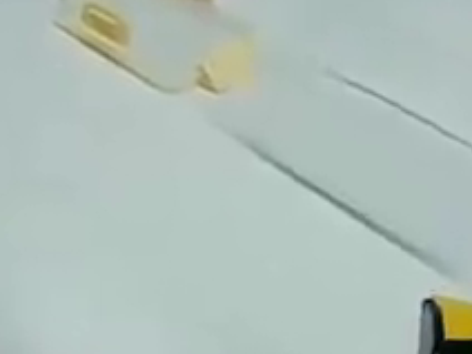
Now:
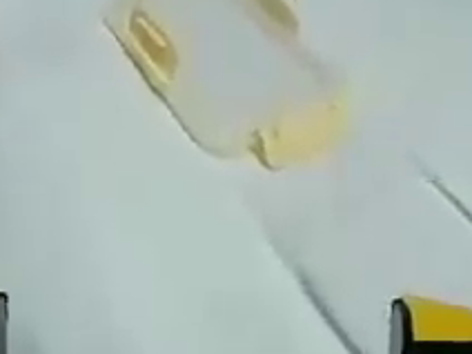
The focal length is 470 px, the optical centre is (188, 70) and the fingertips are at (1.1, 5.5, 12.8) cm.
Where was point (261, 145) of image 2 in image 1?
[207, 79]
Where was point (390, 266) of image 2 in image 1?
[331, 139]
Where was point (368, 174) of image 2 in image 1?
[294, 85]
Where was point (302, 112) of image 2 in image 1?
[230, 55]
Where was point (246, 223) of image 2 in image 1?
[206, 129]
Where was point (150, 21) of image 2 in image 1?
[100, 8]
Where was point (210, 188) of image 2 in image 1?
[170, 114]
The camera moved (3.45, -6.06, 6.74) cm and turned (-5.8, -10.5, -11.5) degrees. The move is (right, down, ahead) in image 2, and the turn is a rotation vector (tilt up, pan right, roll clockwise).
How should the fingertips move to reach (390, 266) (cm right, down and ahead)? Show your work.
Same point in image 1: (331, 139)
Lens distortion: too large to triangulate
Depth ≈ 20.6 cm
Right of the camera ≈ 10.2 cm
Down from the camera ≈ 9.8 cm
From the fingertips = (right, down, depth) − fingertips = (10.2, 9.8, 20.6) − (1.1, 5.5, 12.8) = (9.1, 4.3, 7.8) cm
Between the fingers? no
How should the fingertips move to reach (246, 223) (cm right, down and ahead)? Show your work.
Same point in image 1: (206, 129)
Lens distortion: small
Corrected for the turn = (206, 129) rotated by (5.8, 10.5, 11.5) degrees = (285, 93)
Disparity in y = 93 − 223 = -130 px
Pixels from centre = 93 − 70 = 23 px
Depth = (focal length × move down − pixels from centre × move ahead) ÷ disparity = (470 × (-6.06) − 23 × 6.74) ÷ (-130) = (-2848.2 − 155.02) ÷ (-130) = -3003.22 ÷ (-130) = 23.1 cm
Right of the camera ≈ 3.0 cm
Down from the camera ≈ 7.9 cm
From the fingertips = (right, down, depth) − fingertips = (3.0, 7.9, 23.1) − (1.1, 5.5, 12.8) = (1.9, 2.4, 10.3) cm
Between the fingers? no
